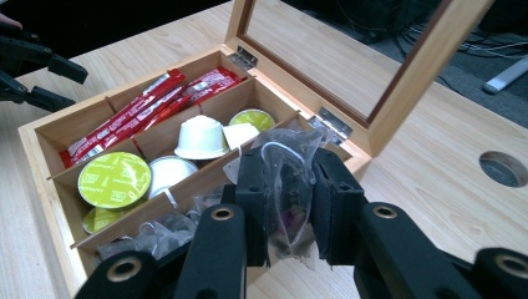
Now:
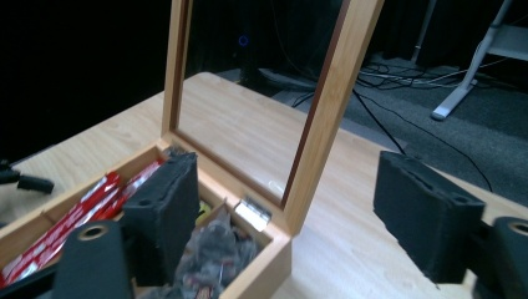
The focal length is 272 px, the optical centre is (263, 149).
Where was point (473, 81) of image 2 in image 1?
out of view
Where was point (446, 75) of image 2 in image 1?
[511, 44]
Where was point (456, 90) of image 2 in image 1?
[518, 63]
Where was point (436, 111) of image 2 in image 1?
[490, 83]
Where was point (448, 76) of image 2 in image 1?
[513, 46]
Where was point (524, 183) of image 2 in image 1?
out of view
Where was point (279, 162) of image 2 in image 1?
[366, 78]
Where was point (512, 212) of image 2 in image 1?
out of view
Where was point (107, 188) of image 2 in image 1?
[170, 85]
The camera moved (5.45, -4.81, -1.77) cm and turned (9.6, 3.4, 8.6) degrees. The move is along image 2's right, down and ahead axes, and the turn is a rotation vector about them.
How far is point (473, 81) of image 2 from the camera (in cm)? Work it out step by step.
Same point in image 1: out of view, so can't triangulate
Estimated depth ≈ 163.6 cm
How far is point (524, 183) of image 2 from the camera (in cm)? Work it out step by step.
Same point in image 1: out of view, so can't triangulate
Estimated depth ≈ 112.4 cm
